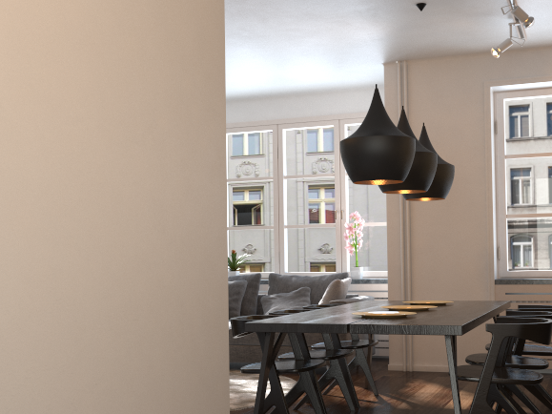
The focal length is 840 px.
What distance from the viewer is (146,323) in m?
2.16

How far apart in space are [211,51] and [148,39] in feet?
1.31

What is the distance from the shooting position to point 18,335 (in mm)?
1676

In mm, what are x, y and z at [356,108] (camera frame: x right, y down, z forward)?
(832, -1023, 8824)

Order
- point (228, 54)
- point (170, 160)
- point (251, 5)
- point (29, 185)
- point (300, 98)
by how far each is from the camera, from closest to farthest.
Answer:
point (29, 185) < point (170, 160) < point (251, 5) < point (228, 54) < point (300, 98)

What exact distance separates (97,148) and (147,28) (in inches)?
16.7

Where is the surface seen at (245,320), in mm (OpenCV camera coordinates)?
(-168, 627, 4615)

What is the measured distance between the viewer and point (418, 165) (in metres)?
5.10

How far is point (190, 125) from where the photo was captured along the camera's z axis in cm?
245

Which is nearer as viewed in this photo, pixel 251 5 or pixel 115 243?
pixel 115 243

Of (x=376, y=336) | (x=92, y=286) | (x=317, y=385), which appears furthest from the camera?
(x=376, y=336)

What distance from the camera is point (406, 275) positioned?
7.57 m

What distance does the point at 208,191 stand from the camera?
8.37ft

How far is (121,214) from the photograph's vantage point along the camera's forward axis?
207 centimetres

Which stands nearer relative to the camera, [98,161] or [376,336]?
[98,161]

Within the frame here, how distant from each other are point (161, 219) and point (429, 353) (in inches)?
221

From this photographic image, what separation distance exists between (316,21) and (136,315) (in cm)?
464

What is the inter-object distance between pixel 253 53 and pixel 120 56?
532 centimetres

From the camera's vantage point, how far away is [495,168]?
7.60 m

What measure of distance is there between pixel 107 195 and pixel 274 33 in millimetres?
4903

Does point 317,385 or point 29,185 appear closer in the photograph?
point 29,185

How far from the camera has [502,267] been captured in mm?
7512

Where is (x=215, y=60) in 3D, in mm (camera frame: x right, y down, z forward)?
(-187, -454, 2641)
